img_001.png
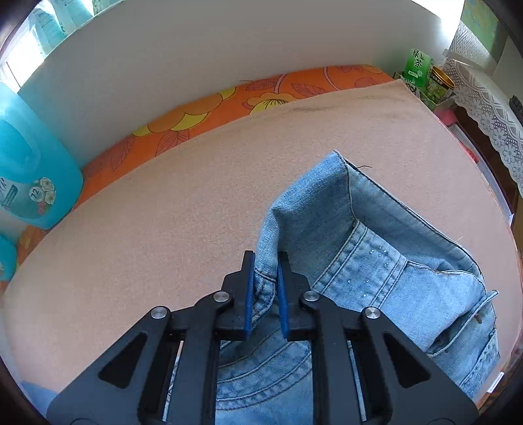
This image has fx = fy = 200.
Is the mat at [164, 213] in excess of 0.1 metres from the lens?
Yep

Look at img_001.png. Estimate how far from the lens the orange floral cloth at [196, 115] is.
0.233 metres

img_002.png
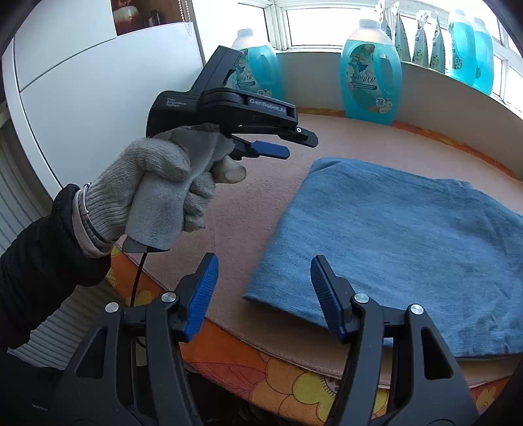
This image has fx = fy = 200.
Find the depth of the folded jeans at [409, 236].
0.186 metres

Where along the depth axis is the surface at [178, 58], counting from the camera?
0.451 metres

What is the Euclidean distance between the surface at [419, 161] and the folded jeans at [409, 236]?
0.225 metres

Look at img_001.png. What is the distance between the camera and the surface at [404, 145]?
0.191 metres

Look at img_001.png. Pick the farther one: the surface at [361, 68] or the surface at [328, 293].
The surface at [361, 68]

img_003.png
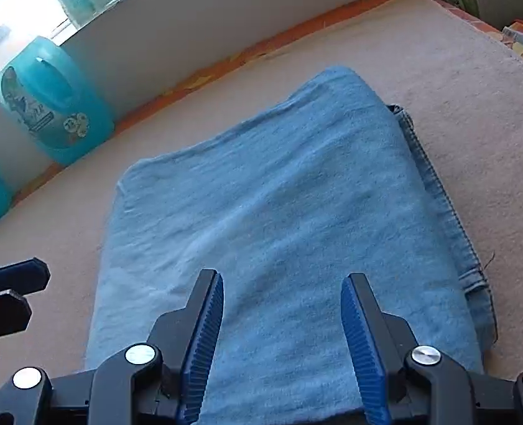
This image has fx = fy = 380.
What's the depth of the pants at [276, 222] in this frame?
0.221 metres

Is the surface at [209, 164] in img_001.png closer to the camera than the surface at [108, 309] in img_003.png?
Yep

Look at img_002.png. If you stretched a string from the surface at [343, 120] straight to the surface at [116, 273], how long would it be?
0.586 metres

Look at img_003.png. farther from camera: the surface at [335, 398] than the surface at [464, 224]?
Nope

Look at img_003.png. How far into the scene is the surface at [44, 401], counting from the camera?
0.065 metres

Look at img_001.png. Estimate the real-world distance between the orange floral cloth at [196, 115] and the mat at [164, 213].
0.138 metres

